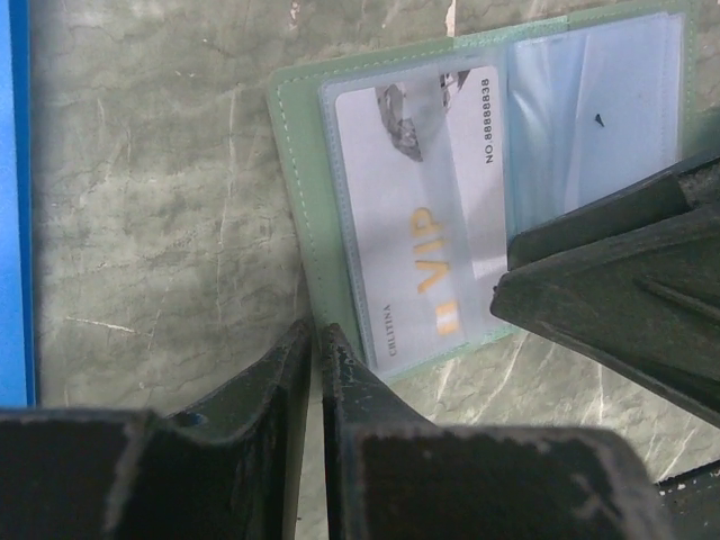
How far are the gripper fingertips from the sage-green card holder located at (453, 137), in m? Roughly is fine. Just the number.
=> 0.07
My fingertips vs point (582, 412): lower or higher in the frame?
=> higher
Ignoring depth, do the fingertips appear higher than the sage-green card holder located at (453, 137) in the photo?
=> no
